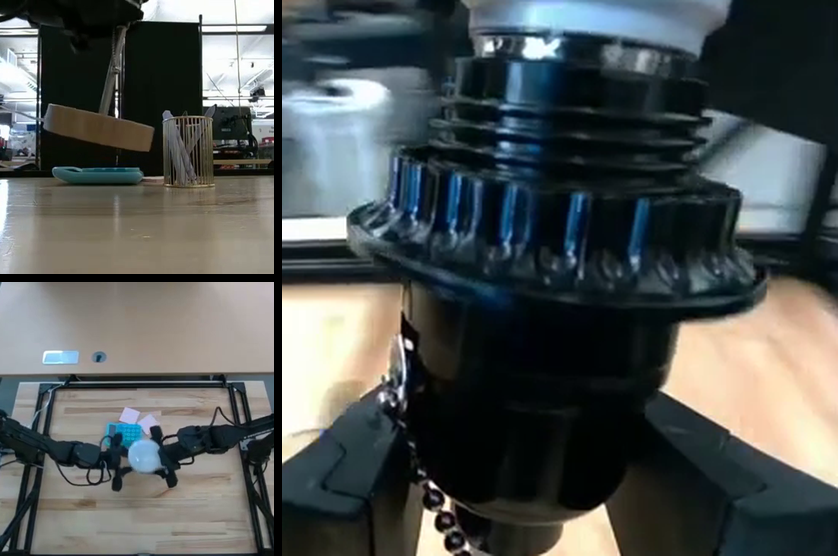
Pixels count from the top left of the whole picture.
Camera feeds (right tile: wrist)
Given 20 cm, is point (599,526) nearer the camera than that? No
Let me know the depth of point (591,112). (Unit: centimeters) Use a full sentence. The camera sees point (591,112) at a depth of 7.0 cm.
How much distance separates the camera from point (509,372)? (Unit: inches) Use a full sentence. The camera sees point (509,372) at a depth of 2.8 in.
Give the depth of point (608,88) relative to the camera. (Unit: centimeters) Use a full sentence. The distance from the camera to point (608,88) is 7.0 cm.
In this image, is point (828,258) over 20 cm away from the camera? Yes
